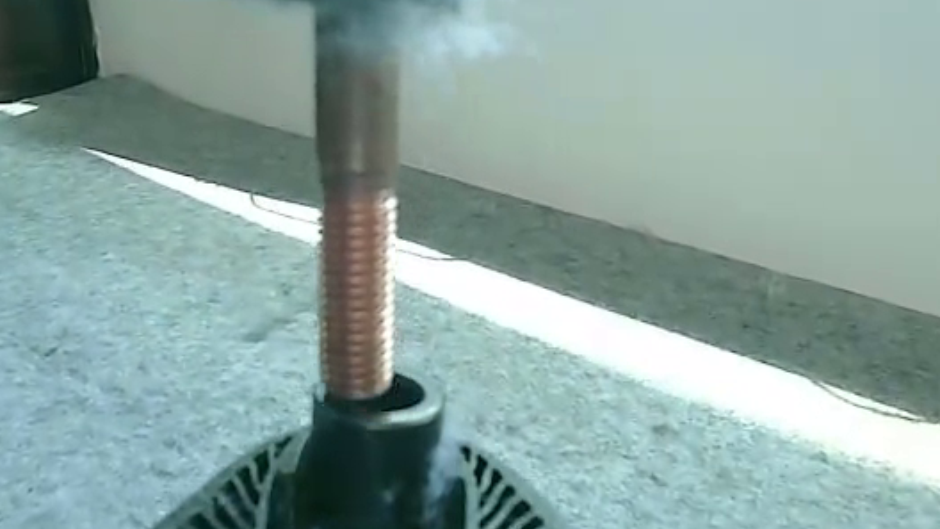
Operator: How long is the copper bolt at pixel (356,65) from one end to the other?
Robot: 4.7 cm.
